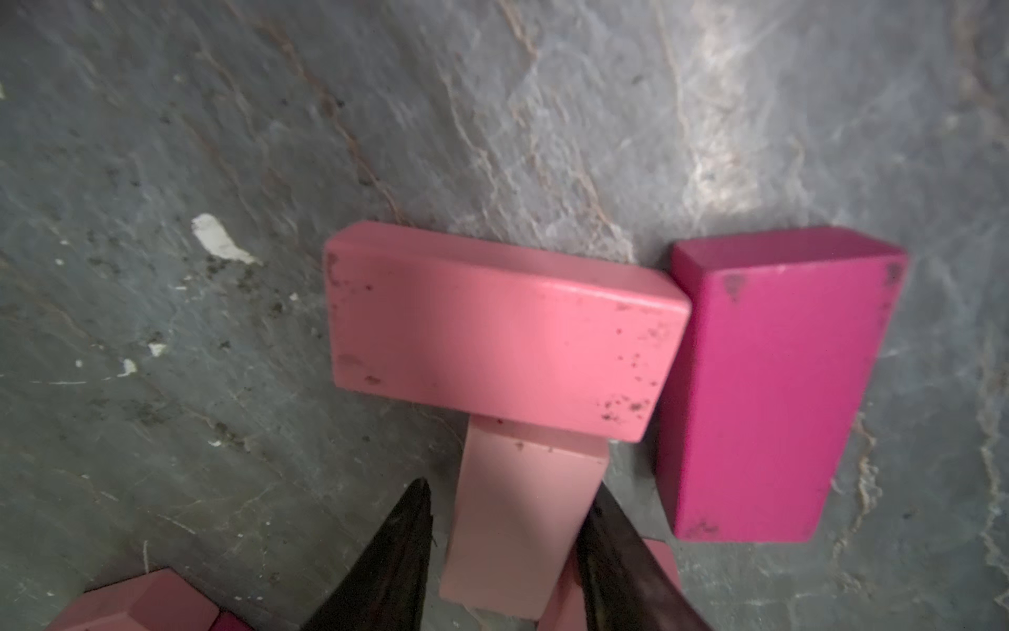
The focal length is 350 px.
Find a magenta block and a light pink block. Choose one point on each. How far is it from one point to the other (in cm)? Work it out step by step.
Magenta block: at (765, 382), depth ≈ 6.0 cm
Light pink block: at (520, 519), depth ≈ 7.6 cm
Gap across the image ≈ 5.2 cm
Depth gap = 7.6 − 6.0 = 1.6 cm
Distance = √(gap across the image² + depth gap²) = √(5.2² + 1.6²) = 5.4 cm
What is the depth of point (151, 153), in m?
0.07
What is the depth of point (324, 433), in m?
0.10
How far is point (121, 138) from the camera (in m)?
0.07
